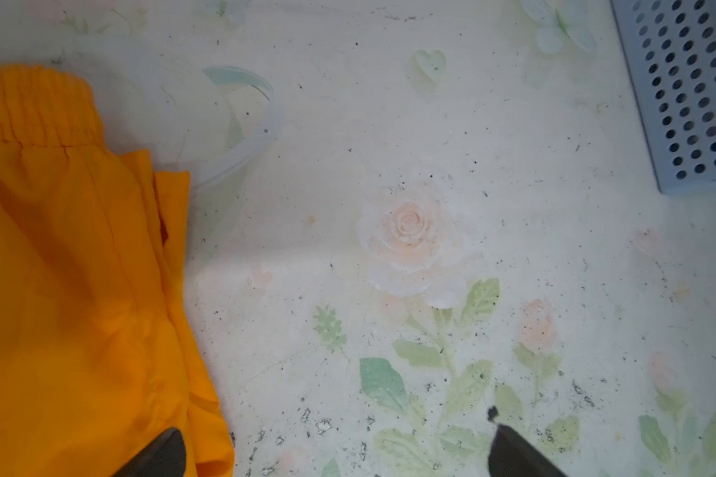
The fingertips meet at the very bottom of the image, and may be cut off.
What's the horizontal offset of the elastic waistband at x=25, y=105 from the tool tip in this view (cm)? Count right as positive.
-17.4

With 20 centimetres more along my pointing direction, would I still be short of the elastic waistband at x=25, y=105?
No

